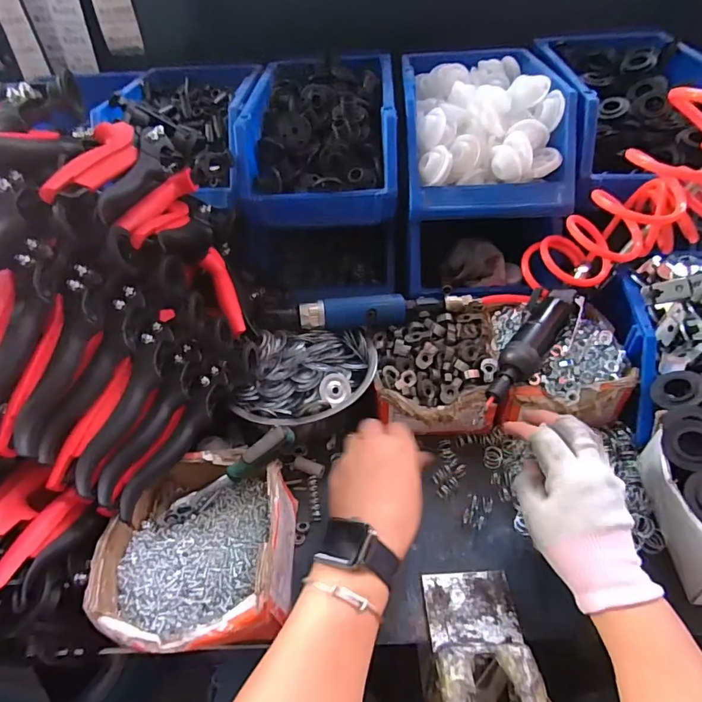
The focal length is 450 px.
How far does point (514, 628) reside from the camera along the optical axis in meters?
0.369

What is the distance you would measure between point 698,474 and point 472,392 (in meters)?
0.200

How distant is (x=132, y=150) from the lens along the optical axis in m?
0.442

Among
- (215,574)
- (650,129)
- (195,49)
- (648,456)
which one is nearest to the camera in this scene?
(215,574)

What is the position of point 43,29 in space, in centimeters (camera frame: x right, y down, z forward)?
(-54.0, -56.5, 78.9)

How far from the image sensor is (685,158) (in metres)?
0.562

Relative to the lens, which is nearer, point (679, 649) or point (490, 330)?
point (679, 649)

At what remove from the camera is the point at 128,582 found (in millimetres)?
374

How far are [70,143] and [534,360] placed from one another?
0.492 m

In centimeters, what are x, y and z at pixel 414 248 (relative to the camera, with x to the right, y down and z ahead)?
(8.4, -13.5, 59.0)

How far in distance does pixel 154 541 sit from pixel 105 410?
0.428ft

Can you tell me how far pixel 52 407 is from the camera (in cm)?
36.2

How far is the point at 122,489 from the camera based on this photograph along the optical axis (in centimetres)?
38.7

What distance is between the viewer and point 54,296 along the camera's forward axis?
378 mm

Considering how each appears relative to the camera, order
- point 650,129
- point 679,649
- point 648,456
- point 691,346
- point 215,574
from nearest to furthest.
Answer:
point 679,649 < point 215,574 < point 648,456 < point 691,346 < point 650,129

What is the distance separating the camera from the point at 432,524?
44.3cm

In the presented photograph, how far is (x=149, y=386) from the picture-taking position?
0.411 m

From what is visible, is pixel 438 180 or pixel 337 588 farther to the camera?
pixel 438 180

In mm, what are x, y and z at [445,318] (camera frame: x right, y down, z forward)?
(115, -39, 547)

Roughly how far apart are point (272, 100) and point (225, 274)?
0.951 ft

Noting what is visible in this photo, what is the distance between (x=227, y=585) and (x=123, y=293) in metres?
0.269

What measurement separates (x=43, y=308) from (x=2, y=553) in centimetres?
18.9

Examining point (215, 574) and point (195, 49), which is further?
point (195, 49)
